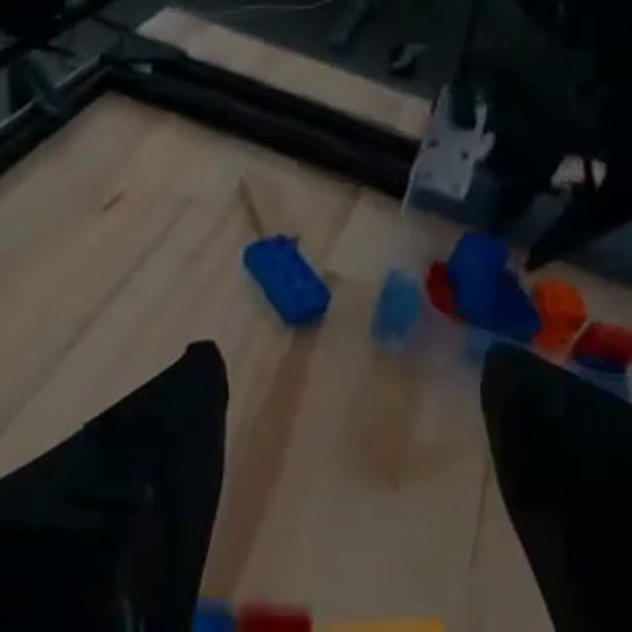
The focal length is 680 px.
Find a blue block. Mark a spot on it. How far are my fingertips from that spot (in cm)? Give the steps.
Where the fingertips would meet: at (364, 381), depth: about 11.0 cm
Blue block: at (290, 281), depth: about 45.7 cm
Forward = object depth - fingertip depth = 45.7 - 11.0 = 34.7 cm
Right of the fingertips: about -1.8 cm
Down from the fingertips: about -0.7 cm
Distance = sqrt(forward^2 + right^2 + down^2) = sqrt(34.7^2 + (-1.8)^2 + (-0.7)^2) = 34.8 cm
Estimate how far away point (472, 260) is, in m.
0.459
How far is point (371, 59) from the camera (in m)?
2.494
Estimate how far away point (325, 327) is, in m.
0.459
